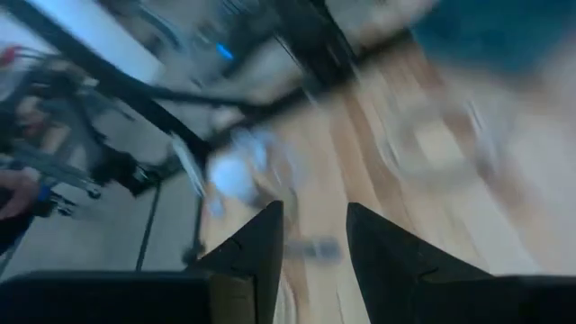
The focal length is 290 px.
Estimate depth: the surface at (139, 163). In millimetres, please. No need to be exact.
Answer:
804
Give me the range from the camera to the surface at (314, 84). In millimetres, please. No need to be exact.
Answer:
632
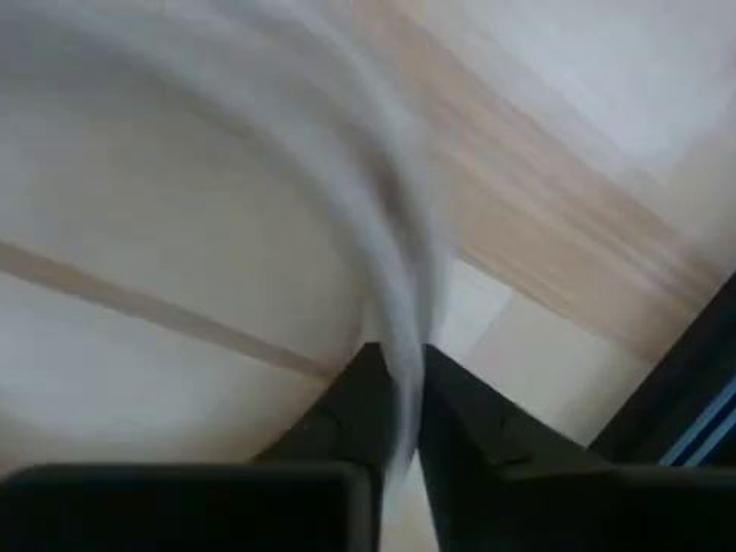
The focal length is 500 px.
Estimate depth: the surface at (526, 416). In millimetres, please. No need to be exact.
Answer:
73
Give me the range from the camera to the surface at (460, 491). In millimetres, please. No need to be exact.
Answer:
72
